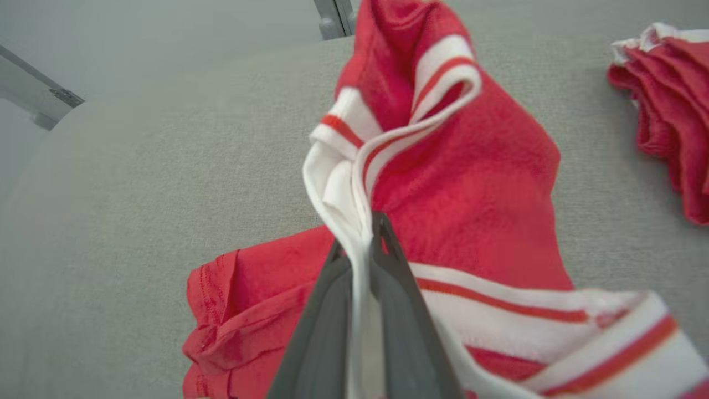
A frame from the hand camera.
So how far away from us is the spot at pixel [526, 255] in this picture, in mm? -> 162 mm.
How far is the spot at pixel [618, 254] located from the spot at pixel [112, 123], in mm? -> 579 mm.
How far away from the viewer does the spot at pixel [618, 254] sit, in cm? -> 17.3 cm.
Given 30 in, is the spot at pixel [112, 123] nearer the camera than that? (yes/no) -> Yes.
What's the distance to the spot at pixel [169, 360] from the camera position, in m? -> 0.218 m.
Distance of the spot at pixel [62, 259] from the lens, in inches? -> 11.5 in.
